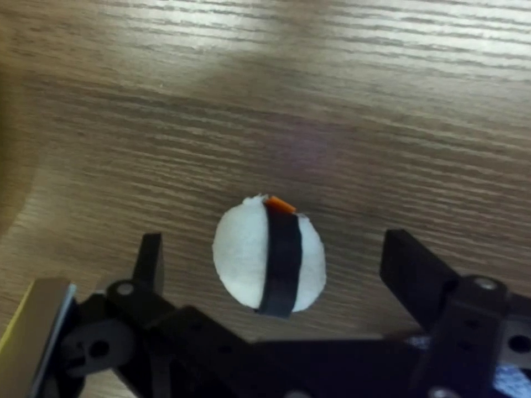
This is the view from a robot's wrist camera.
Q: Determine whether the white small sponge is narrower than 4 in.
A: yes
